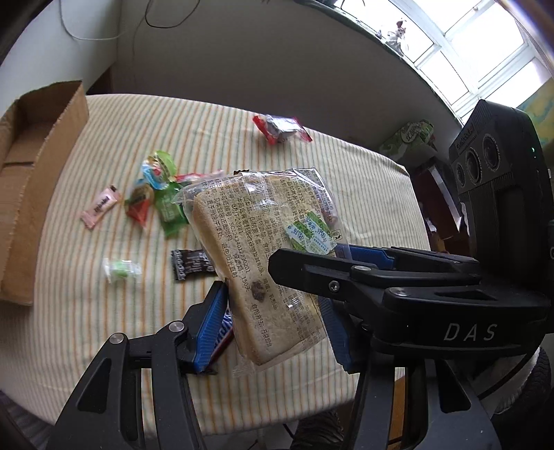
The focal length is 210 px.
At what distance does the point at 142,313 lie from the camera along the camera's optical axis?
152mm

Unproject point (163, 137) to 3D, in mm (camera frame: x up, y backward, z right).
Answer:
(113, -217, -134)

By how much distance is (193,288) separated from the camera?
17.9 cm

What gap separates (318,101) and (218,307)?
0.766 metres

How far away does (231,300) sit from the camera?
0.347 ft

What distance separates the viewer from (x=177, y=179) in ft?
0.636

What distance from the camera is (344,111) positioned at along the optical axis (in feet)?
2.261

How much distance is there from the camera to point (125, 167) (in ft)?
0.617

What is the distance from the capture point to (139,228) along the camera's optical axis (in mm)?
177

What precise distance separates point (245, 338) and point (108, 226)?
170mm

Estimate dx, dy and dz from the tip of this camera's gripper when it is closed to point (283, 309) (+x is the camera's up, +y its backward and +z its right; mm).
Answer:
(-8, 20, 6)

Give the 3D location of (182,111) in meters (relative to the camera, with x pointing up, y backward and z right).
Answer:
(0.163, -0.241, -0.124)

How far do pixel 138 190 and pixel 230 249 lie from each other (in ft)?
0.432

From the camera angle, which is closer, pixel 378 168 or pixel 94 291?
pixel 94 291

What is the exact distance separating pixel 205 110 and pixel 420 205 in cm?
88.3

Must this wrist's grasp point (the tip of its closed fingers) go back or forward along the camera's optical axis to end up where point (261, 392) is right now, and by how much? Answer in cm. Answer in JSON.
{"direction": "forward", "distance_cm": 3.4}

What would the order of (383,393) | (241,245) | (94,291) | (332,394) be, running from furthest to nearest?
(332,394), (94,291), (241,245), (383,393)

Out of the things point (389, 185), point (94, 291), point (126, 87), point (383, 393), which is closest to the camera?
point (383, 393)

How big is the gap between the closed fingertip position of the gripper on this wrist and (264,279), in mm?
25

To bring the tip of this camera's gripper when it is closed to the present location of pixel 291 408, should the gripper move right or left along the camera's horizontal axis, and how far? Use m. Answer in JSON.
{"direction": "right", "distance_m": 0.019}

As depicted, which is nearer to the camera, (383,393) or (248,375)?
(383,393)

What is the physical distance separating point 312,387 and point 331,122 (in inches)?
33.08

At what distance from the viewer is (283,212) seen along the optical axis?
0.381 ft

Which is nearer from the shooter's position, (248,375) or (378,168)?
(248,375)

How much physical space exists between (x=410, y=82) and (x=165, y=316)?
0.917 meters

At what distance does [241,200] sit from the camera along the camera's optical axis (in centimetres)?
11.0

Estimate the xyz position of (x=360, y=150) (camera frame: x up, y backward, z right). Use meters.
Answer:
(0.152, -0.362, 0.167)
